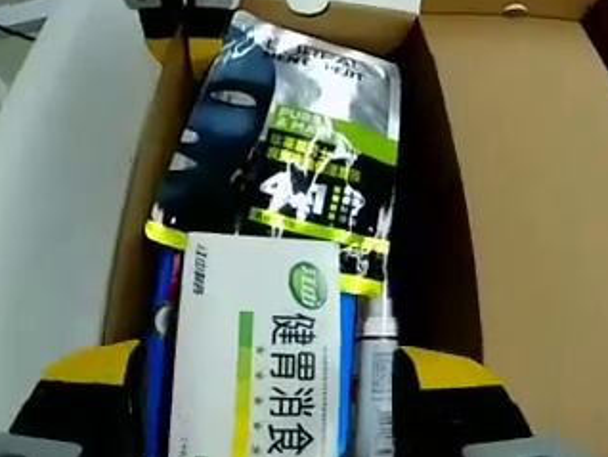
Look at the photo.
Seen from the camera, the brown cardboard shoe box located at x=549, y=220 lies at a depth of 6.8 in.
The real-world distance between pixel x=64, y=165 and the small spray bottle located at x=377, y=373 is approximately 9.8 in.
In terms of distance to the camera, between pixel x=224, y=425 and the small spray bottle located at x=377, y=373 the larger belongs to the small spray bottle located at x=377, y=373.
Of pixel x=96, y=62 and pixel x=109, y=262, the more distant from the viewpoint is pixel x=96, y=62.
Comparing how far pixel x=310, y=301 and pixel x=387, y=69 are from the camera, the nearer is pixel x=310, y=301.
